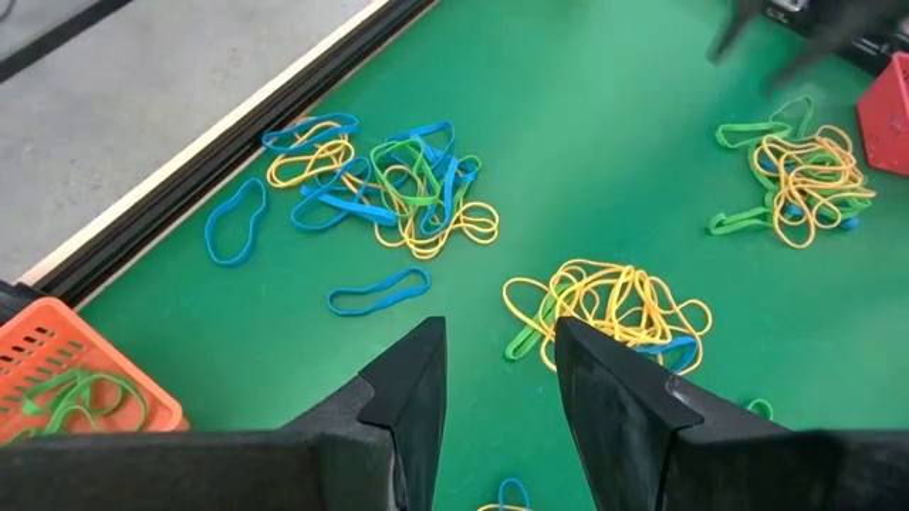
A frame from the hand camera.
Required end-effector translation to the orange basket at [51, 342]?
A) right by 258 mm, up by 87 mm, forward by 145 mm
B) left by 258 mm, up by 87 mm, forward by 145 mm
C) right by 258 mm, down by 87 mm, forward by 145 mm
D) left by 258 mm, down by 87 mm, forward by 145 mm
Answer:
D
